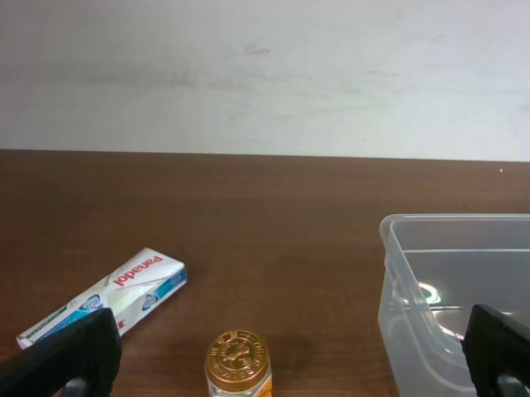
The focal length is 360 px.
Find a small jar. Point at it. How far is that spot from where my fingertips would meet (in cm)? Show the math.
Where the fingertips would meet: pixel (293, 326), depth ≈ 9.5 cm
Small jar: pixel (240, 375), depth ≈ 21.5 cm
Forward = object depth - fingertip depth = 21.5 - 9.5 = 12.0 cm
Right of the fingertips ≈ -3.3 cm
Down from the fingertips ≈ 7.2 cm
Total distance = √(forward² + right² + down²) = √(12.0² + (-3.3)² + 7.2²) = 14.4 cm
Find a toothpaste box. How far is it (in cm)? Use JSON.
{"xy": [146, 280], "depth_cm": 31.1}
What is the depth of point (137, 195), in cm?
49.7
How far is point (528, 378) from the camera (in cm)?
7.1
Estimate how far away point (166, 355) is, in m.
0.28
